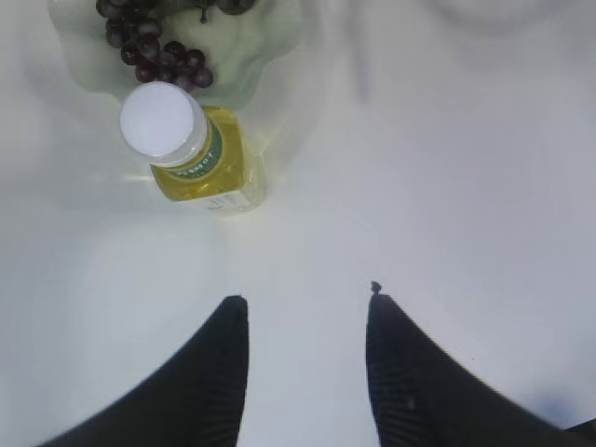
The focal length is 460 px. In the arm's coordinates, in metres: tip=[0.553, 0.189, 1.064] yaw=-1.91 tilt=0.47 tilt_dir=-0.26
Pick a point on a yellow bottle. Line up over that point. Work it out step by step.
Yellow bottle: pixel (201, 160)
Spot straight below the gripper: (315, 275)
Error right in the picture ≈ -0.064 m
Error up in the picture ≈ 0.072 m
Picture right, in the arm's axes = (cos(yaw), sin(yaw)) = (cos(-1.91), sin(-1.91)) = (-0.333, -0.943)
Picture up, in the arm's axes = (-sin(yaw), cos(yaw)) = (0.943, -0.333)
Move = error right × picture right + error up × picture up = -0.064 × (-0.333, -0.943) + 0.072 × (0.943, -0.333) = (0.089, 0.036) m
New position = tip + move = (0.553, 0.189) + (0.089, 0.036) = (0.642, 0.225) m
Distance to move = √(0.089² + 0.036²) = 0.096 m
Lined up before the move (within 0.02 m)? 0.096 ≥ 0.02, so no
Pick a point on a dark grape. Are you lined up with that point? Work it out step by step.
Dark grape: pixel (203, 76)
Spot straight below the gripper: (315, 275)
Error right in the picture ≈ -0.104 m
Error up in the picture ≈ 0.183 m
Picture right, in the arm's axes = (cos(yaw), sin(yaw)) = (cos(-1.91), sin(-1.91)) = (-0.333, -0.943)
Picture up, in the arm's axes = (-sin(yaw), cos(yaw)) = (0.943, -0.333)
Move = error right × picture right + error up × picture up = -0.104 × (-0.333, -0.943) + 0.183 × (0.943, -0.333) = (0.207, 0.037) m
New position = tip + move = (0.553, 0.189) + (0.207, 0.037) = (0.760, 0.226) m
Distance to move = √(0.207² + 0.037²) = 0.210 m
Lined up (within 0.02 m)? 0.210 ≥ 0.02, so no
